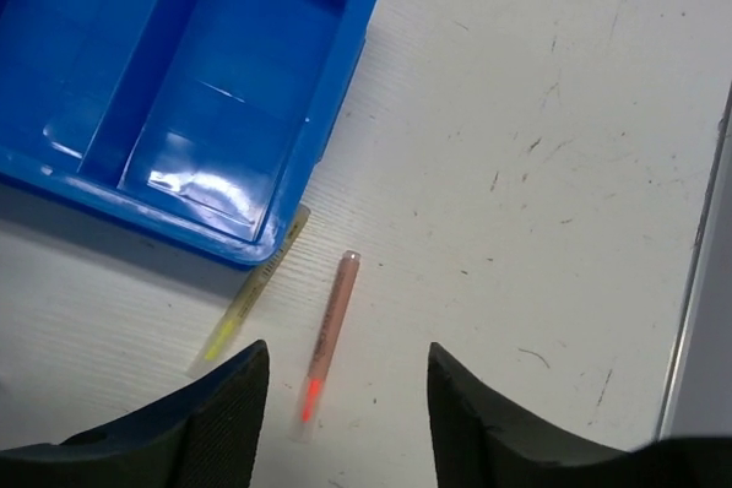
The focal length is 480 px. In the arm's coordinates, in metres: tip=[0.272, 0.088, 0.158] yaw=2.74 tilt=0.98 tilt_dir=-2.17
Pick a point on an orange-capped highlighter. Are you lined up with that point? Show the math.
Orange-capped highlighter: pixel (310, 396)
Where the gripper would land, going straight down: (290, 343)
Offset right in the image: about 0.013 m
Offset up in the image: about -0.033 m
Image right, in the arm's axes = (cos(yaw), sin(yaw)) = (cos(2.74), sin(2.74)) = (-0.920, 0.391)
Image up, in the arm's axes = (-sin(yaw), cos(yaw)) = (-0.391, -0.920)
Move = offset right * image right + offset up * image up = 0.013 * (-0.920, 0.391) + (-0.033) * (-0.391, -0.920) = (0.001, 0.035) m
New position = tip + move = (0.272, 0.088) + (0.001, 0.035) = (0.273, 0.123) m
Length of the move = sqrt(0.001^2 + 0.035^2) = 0.035 m
Lined up (within 0.02 m)? 0.035 >= 0.02, so no
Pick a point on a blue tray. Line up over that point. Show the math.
Blue tray: pixel (177, 118)
Where the gripper would land, going straight down: (290, 343)
Offset right in the image: about -0.068 m
Offset up in the image: about 0.129 m
Image right, in the arm's axes = (cos(yaw), sin(yaw)) = (cos(2.74), sin(2.74)) = (-0.920, 0.391)
Image up, in the arm's axes = (-sin(yaw), cos(yaw)) = (-0.391, -0.920)
Move = offset right * image right + offset up * image up = -0.068 * (-0.920, 0.391) + 0.129 * (-0.391, -0.920) = (0.012, -0.145) m
New position = tip + move = (0.272, 0.088) + (0.012, -0.145) = (0.284, -0.057) m
Length of the move = sqrt(0.012^2 + (-0.145)^2) = 0.145 m
Lined up before moving (within 0.02 m)? 0.145 >= 0.02, so no
